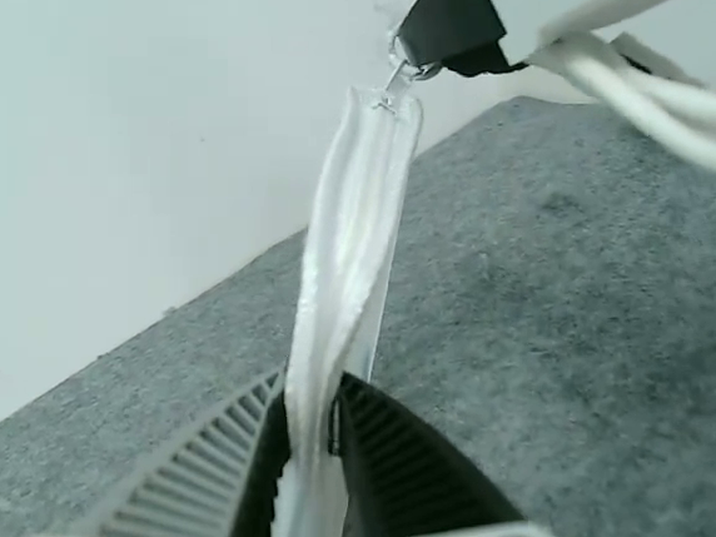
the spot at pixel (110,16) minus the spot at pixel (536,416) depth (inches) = 5.3
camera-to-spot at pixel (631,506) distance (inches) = 8.6
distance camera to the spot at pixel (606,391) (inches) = 10.4
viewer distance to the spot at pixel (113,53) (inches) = 16.0
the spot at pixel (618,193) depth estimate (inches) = 14.9
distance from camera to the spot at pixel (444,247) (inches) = 15.1
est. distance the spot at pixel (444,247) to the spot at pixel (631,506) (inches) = 7.9
